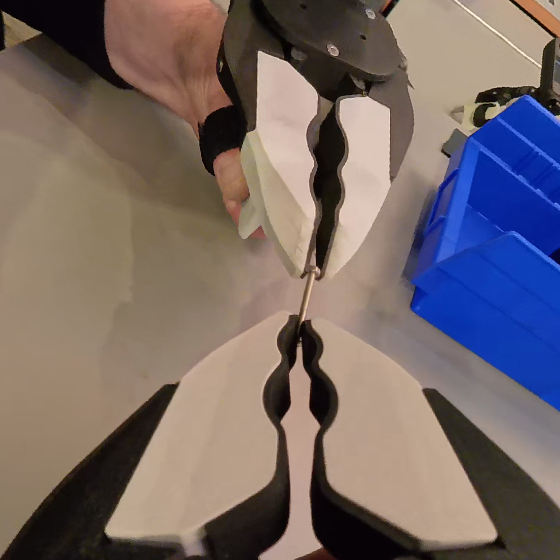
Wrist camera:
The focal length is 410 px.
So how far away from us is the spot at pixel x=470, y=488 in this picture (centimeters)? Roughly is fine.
7 cm
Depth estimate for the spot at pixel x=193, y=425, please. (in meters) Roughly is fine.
0.08 m
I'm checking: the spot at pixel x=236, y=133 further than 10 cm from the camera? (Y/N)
Y
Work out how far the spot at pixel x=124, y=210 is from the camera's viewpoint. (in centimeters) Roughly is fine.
27 cm
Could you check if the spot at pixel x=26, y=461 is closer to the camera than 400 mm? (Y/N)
Y
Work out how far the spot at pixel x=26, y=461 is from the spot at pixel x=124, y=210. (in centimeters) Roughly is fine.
15 cm
